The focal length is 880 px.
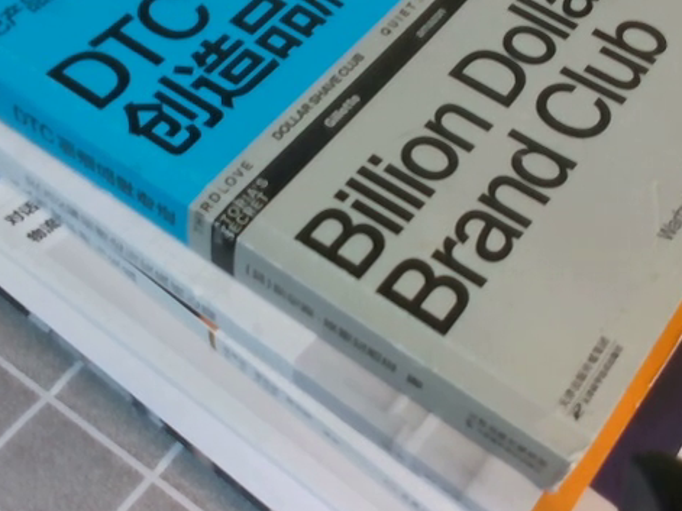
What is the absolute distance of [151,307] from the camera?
0.278 metres

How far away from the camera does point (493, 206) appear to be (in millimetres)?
253

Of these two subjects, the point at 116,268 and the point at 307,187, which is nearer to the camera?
the point at 307,187

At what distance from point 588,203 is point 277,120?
0.311 feet

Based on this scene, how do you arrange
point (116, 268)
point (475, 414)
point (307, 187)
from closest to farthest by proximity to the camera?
point (475, 414) → point (307, 187) → point (116, 268)

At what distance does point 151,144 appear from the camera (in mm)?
258

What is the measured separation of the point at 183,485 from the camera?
0.295 metres

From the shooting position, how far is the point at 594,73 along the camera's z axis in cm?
28.4

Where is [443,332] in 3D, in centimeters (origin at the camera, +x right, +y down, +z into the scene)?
(2.7, 2.0, 22.9)

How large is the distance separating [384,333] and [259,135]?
0.243 ft

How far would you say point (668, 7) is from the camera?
301mm

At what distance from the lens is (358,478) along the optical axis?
0.252 meters

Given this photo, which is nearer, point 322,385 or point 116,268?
point 322,385

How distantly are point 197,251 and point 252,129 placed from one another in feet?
0.131

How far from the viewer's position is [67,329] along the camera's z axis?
27.7 centimetres

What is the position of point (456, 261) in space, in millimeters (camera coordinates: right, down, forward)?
(32, 2, 242)

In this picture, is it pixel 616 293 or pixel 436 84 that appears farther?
pixel 436 84

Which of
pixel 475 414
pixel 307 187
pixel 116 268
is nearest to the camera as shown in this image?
pixel 475 414

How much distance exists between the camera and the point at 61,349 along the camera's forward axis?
0.319m

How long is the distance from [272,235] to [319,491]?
7.5cm

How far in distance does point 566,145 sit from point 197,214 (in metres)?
0.112

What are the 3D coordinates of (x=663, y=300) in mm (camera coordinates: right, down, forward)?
(87, 12, 238)

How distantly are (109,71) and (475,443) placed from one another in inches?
6.12
